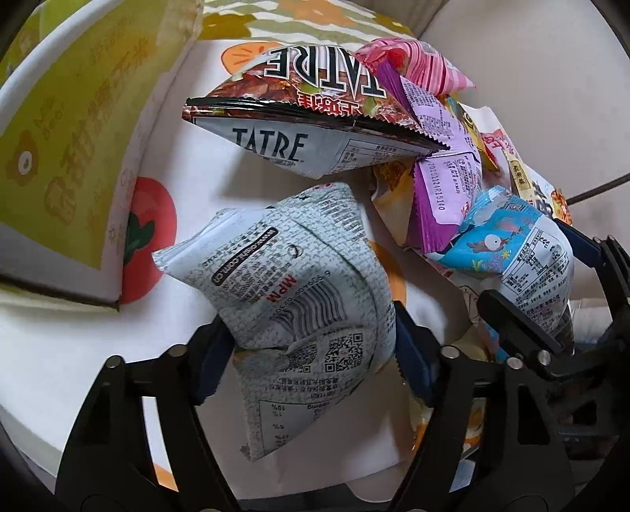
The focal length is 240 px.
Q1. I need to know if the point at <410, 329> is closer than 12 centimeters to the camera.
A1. yes

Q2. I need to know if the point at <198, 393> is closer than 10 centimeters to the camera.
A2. yes

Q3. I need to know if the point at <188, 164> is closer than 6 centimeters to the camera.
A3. no

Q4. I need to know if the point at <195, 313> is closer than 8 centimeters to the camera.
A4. no

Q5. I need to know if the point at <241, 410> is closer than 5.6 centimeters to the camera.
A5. no

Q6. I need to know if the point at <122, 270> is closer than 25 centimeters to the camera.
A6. yes

